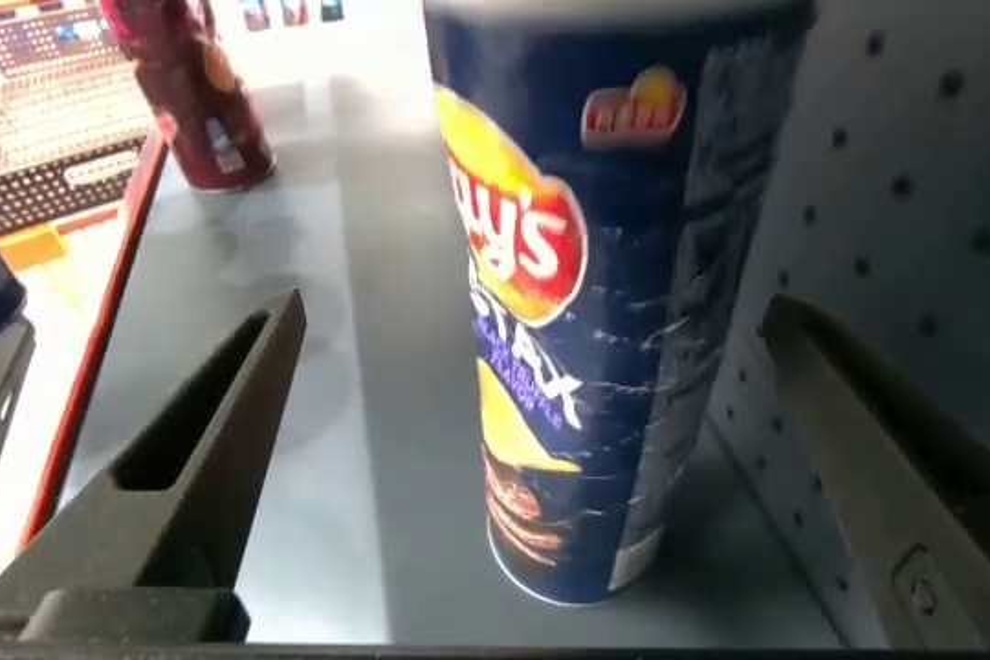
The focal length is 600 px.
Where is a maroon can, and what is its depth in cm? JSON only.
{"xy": [162, 28], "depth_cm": 35.1}
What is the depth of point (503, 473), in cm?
17.6
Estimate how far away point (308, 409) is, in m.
0.291
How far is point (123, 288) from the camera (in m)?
0.368
